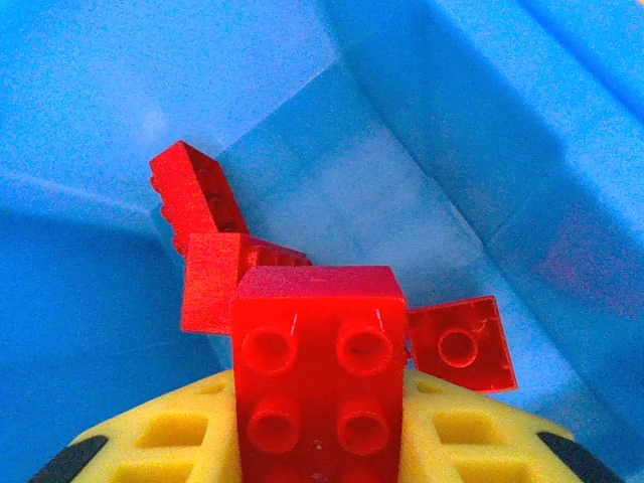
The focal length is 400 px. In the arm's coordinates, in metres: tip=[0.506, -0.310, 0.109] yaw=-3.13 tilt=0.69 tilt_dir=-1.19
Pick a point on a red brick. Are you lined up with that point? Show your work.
Red brick: pixel (321, 371)
Going straight down, the gripper lands at: (319, 392)
Gap right in the image ≈ 0.007 m
Gap up in the image ≈ 0.008 m
Image right, in the arm's axes = (cos(yaw), sin(yaw)) = (cos(-3.13), sin(-3.13)) = (-1.000, -0.012)
Image up, in the arm's axes = (-sin(yaw), cos(yaw)) = (0.012, -1.000)
Move = gap right × image right + gap up × image up = 0.007 × (-1.000, -0.012) + 0.008 × (0.012, -1.000) = (-0.007, -0.008) m
Target = tip + move = (0.506, -0.310) + (-0.007, -0.008) = (0.499, -0.318) m
Distance to move = √((-0.007)² + (-0.008)²) = 0.011 m
Lined up (within 0.02 m)? 0.011 < 0.02, so yes
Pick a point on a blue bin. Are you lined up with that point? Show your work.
Blue bin: pixel (101, 101)
Going straight down, the gripper lands at: (319, 392)
Gap right in the image ≈ -0.083 m
Gap up in the image ≈ 0.094 m
Image right, in the arm's axes = (cos(yaw), sin(yaw)) = (cos(-3.13), sin(-3.13)) = (-1.000, -0.012)
Image up, in the arm's axes = (-sin(yaw), cos(yaw)) = (0.012, -1.000)
Move = gap right × image right + gap up × image up = -0.083 × (-1.000, -0.012) + 0.094 × (0.012, -1.000) = (0.084, -0.093) m
Target = tip + move = (0.506, -0.310) + (0.084, -0.093) = (0.590, -0.403) m
Distance to move = √(0.084² + (-0.093)²) = 0.125 m
Lined up (within 0.02 m)? 0.125 ≥ 0.02, so no
